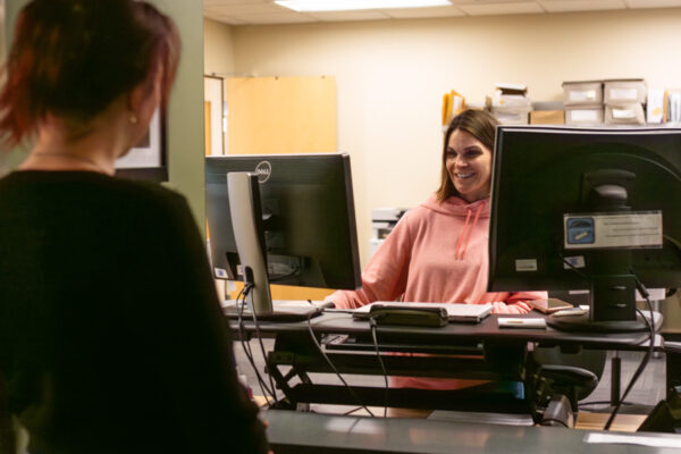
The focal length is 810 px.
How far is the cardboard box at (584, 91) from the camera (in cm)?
596.9
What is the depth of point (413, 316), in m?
1.884
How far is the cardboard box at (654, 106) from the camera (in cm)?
580.5
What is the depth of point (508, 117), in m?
6.098
